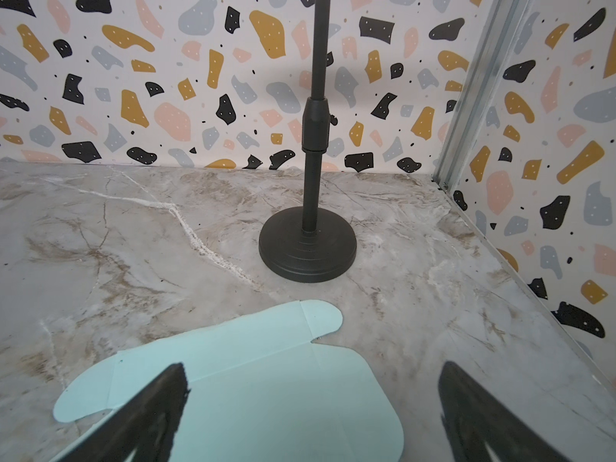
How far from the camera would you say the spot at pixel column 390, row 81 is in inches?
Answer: about 17 in
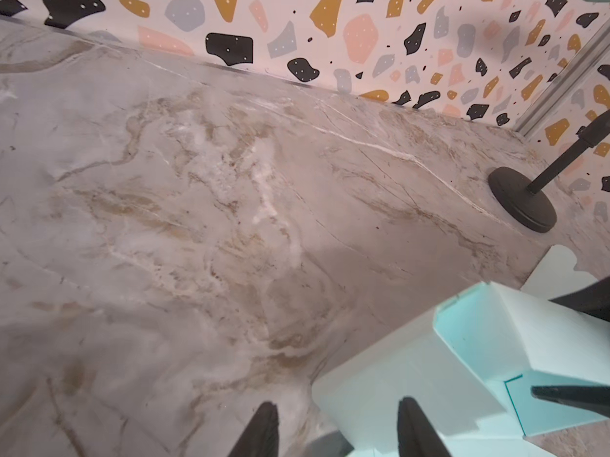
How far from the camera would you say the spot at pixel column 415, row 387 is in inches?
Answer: about 5 in
